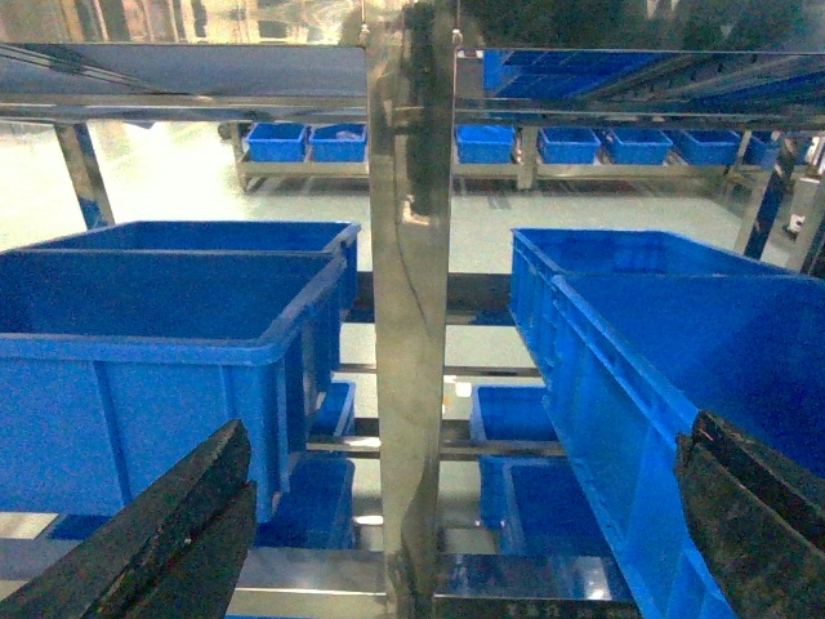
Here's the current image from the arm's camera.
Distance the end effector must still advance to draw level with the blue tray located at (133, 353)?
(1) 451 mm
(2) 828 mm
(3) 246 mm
3
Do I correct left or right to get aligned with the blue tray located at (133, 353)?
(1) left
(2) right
1
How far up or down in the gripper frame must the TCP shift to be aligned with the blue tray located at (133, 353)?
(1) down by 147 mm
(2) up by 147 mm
1
